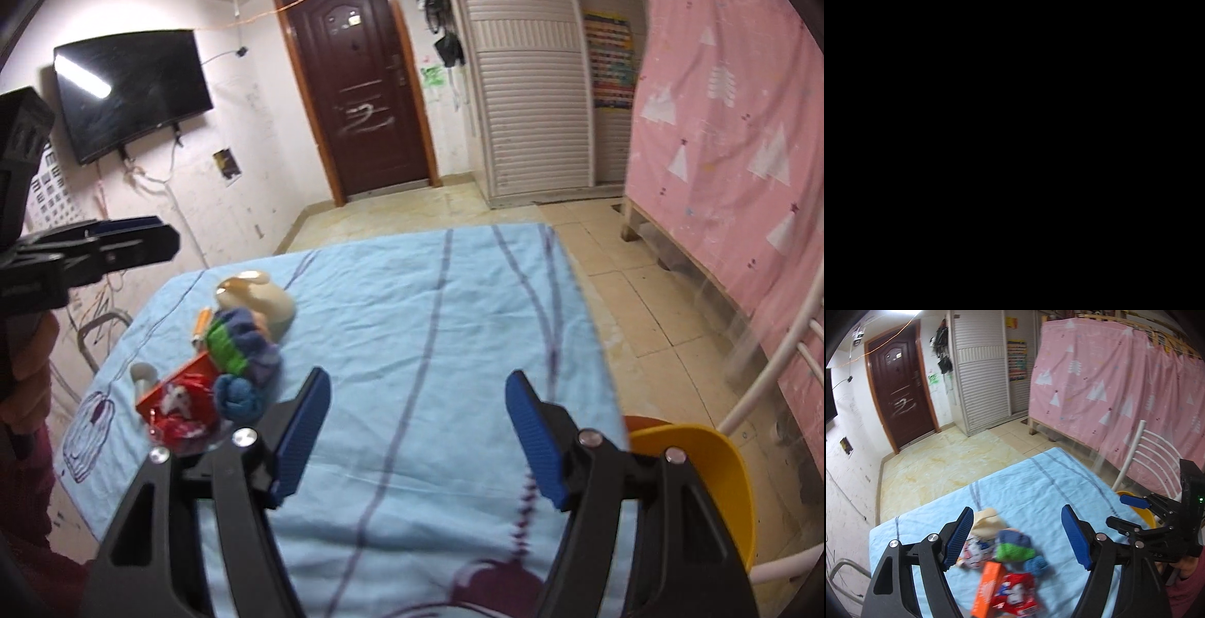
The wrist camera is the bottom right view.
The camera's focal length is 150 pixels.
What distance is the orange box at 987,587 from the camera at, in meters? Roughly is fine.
0.15 meters
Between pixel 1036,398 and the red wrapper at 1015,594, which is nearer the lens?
the red wrapper at 1015,594
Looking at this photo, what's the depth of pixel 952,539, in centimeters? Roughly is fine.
7 centimeters
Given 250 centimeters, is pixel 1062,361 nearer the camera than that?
yes
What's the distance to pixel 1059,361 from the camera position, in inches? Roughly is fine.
43 inches
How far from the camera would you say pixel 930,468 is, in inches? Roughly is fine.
59 inches
